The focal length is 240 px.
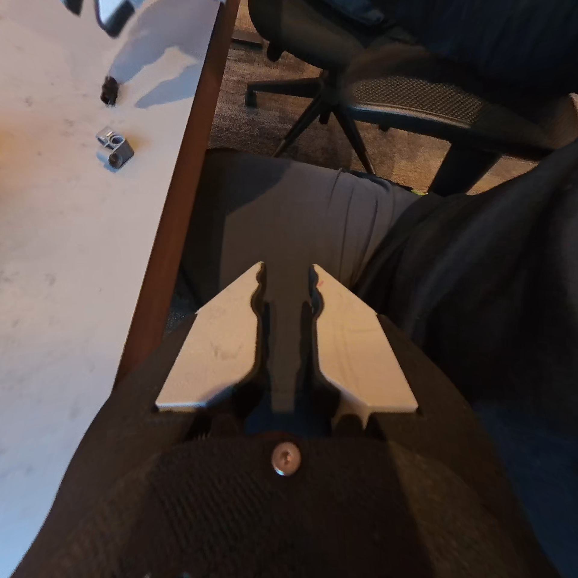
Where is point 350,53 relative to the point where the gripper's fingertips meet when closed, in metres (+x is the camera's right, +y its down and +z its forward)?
(0.148, -0.552, 0.431)

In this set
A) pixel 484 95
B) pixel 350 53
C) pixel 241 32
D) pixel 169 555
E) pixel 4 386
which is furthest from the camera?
pixel 241 32

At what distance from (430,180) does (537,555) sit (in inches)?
50.15

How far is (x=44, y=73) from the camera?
0.130 metres

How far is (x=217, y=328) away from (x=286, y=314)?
112 millimetres

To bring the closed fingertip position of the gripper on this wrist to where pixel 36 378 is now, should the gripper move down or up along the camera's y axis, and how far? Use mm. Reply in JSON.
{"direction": "down", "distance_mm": 46}

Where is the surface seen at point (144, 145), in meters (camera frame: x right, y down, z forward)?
(-0.073, -0.073, 0.123)

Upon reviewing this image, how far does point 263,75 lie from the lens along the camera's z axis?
1.128 m

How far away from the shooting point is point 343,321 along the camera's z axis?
0.090 m

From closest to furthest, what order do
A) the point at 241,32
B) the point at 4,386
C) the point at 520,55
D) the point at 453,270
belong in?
the point at 4,386 → the point at 453,270 → the point at 520,55 → the point at 241,32

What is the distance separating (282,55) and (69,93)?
149.6 centimetres

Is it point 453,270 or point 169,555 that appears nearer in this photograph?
point 169,555

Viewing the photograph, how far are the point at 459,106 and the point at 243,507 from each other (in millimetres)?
304

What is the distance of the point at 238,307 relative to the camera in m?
0.097

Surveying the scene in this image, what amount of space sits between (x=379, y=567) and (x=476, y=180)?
37.6 centimetres

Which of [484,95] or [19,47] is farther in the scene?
[484,95]

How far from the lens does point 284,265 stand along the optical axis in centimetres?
20.8

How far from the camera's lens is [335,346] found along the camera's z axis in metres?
0.080

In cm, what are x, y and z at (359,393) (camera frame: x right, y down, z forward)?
(1.9, 2.9, 6.7)

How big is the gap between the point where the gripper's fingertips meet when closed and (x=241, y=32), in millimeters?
1621

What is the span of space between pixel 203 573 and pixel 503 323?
0.375 feet

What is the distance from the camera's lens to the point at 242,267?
201 mm

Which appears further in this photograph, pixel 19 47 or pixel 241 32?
pixel 241 32

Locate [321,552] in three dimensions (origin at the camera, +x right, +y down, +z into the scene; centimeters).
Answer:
(0.5, 4.2, 3.9)

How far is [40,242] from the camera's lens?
0.331 ft

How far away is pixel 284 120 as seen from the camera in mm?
1053

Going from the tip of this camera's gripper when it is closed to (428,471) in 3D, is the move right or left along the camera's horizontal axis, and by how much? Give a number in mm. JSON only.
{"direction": "right", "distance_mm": 28}
